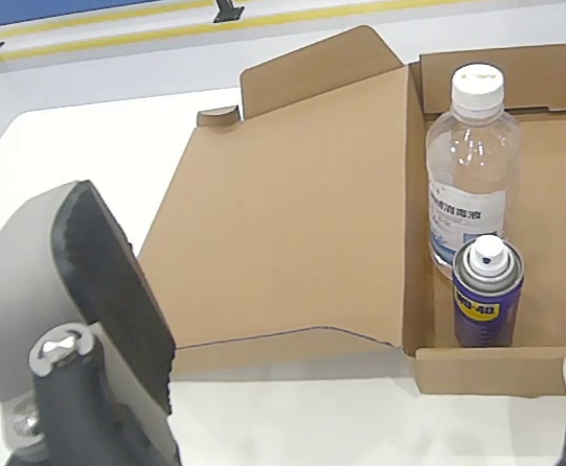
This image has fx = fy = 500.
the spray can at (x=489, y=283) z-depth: 11.3 in
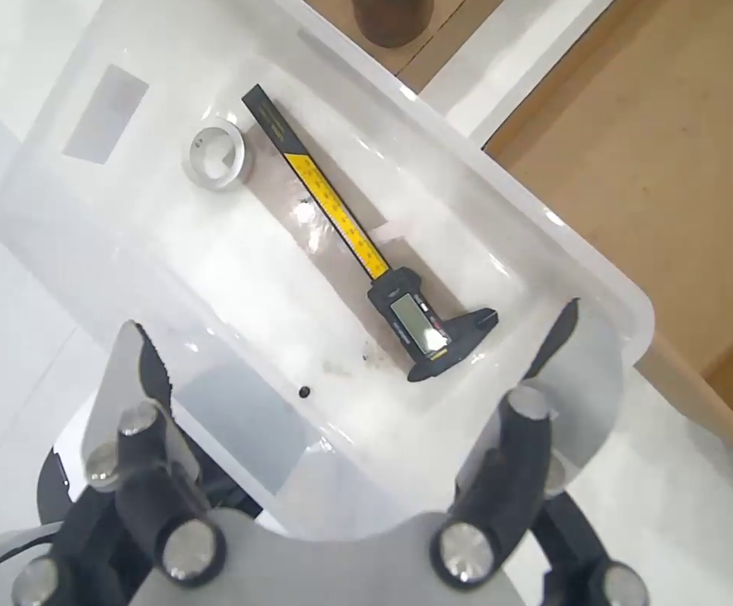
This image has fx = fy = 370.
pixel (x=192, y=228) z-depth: 10.6 in
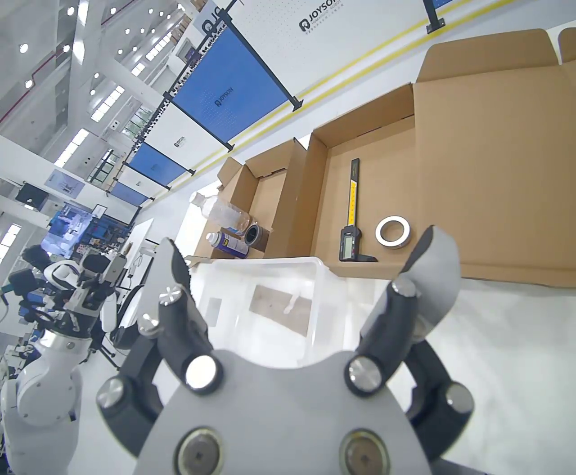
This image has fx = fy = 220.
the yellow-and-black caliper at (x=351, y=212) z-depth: 15.7 in
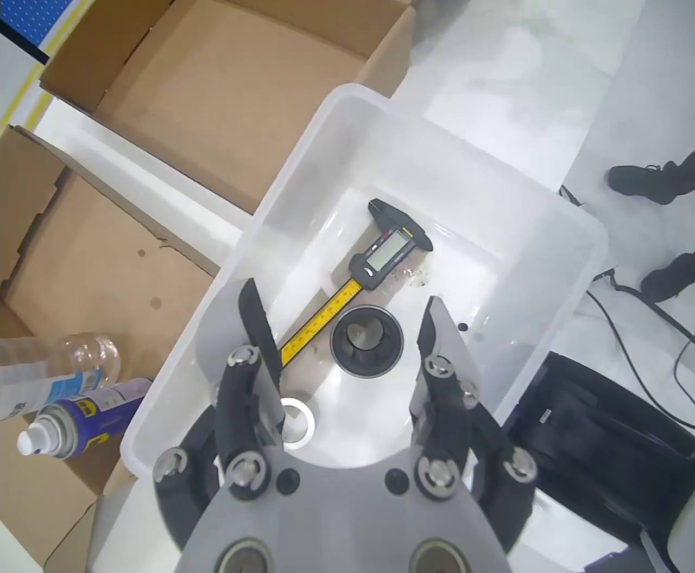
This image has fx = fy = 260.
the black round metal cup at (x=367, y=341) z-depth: 9.7 in
